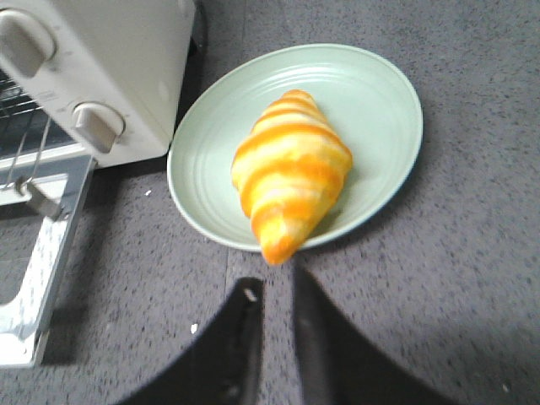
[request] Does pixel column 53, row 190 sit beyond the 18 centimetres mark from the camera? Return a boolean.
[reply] True
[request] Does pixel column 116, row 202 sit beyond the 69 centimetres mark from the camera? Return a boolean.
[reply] False
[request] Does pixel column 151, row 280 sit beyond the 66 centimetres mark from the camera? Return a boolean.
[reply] False
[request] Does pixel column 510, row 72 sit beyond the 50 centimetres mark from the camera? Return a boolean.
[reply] False
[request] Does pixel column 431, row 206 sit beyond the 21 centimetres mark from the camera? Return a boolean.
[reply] True
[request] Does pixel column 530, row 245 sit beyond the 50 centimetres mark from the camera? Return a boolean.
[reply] False
